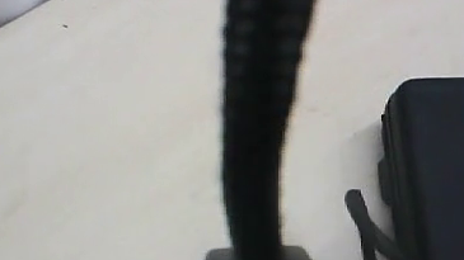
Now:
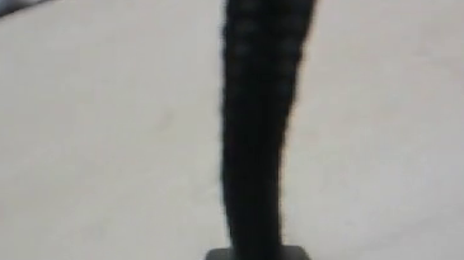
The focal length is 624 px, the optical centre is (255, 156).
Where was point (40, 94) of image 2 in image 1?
out of view
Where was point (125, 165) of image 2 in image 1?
out of view
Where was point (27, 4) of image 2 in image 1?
out of view
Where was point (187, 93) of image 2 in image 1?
[31, 176]
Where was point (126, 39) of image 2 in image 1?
out of view
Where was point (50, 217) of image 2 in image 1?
out of view
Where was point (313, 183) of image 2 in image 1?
[171, 246]
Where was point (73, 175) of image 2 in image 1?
out of view
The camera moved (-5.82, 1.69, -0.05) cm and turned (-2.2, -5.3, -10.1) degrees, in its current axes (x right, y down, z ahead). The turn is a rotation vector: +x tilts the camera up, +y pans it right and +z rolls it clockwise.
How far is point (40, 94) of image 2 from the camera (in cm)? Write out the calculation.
Match in image 1: out of view, so can't triangulate
Estimated depth ≈ 40.5 cm
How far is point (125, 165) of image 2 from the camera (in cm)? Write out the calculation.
Match in image 1: out of view, so can't triangulate
Estimated depth ≈ 38.7 cm
